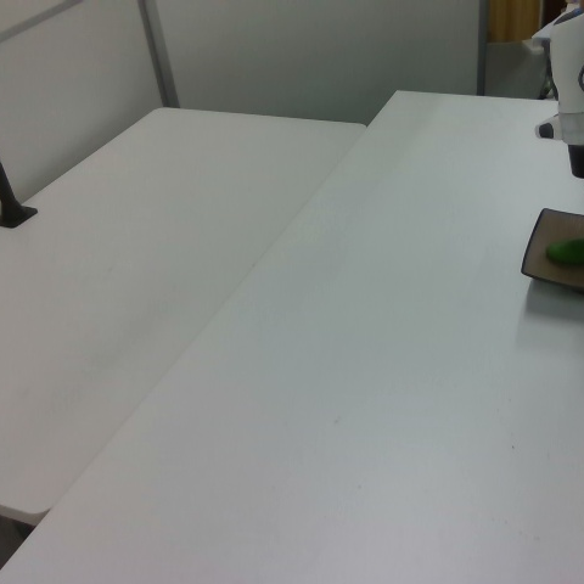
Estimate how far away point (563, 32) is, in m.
1.006
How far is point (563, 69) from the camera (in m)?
1.028
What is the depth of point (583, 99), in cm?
103.5
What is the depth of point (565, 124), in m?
1.073
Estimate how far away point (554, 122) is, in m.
1.098
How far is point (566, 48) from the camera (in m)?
1.011
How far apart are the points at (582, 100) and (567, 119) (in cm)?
3.6
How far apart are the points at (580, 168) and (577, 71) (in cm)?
14.6
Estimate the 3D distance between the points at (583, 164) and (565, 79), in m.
0.129
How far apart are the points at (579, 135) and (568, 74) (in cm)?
8.8
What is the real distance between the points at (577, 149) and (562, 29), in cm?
17.6
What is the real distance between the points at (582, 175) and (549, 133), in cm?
8.3
